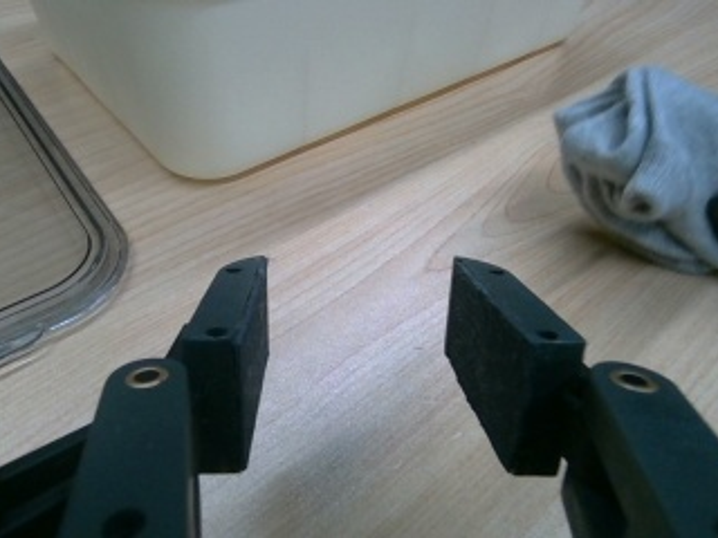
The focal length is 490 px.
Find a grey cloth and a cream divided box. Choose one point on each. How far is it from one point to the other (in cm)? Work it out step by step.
Grey cloth: pixel (663, 144), depth ~ 14.0 cm
Cream divided box: pixel (229, 79), depth ~ 16.7 cm
Gap across the image ~ 13.3 cm
Depth gap = 16.7 - 14.0 = 2.7 cm
Distance = sqrt(gap across the image**2 + depth gap**2) = sqrt(13.3**2 + 2.7**2) = 13.6 cm
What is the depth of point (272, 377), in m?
0.14
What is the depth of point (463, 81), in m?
0.27
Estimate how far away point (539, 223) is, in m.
0.19
